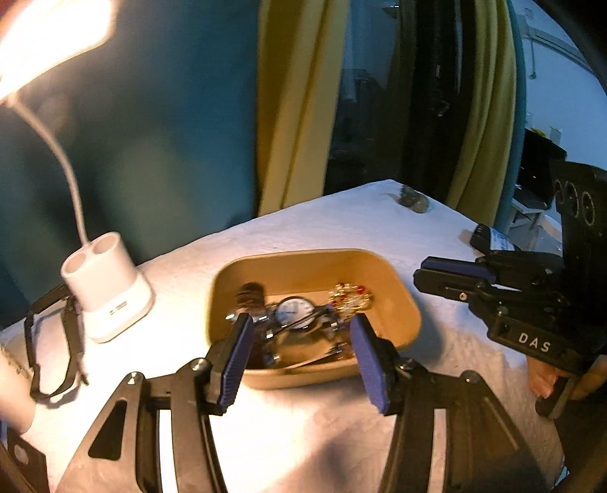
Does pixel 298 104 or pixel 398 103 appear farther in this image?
pixel 398 103

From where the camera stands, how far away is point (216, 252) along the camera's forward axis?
1.035 feet

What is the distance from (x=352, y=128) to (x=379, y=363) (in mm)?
1113

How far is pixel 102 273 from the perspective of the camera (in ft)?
0.638

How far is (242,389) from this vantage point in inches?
6.73

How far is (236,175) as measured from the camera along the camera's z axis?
33.2 cm

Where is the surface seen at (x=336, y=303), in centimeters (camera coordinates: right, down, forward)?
(3.6, 4.5, 22.9)

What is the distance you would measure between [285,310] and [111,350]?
0.663 ft

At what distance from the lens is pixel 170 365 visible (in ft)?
0.587

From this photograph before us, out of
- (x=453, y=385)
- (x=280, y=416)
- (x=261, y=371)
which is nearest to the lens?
(x=453, y=385)

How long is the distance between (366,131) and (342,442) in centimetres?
119.3

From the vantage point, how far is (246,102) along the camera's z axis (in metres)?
0.277

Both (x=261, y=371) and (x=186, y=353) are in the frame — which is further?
(x=186, y=353)

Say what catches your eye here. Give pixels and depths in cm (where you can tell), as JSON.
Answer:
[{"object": "black strap", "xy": [53, 349]}, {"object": "white-dial watch", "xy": [291, 311], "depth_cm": 22.3}, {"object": "brown-strap watch", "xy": [250, 296], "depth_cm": 16.2}, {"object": "tan tray", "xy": [304, 255], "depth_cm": 22.6}]

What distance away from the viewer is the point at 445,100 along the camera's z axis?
627 mm

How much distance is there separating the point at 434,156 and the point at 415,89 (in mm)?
318

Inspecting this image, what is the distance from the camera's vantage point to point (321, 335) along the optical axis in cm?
20.9

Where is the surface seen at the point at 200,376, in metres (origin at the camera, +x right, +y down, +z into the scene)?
(-0.036, 0.042, 0.070)
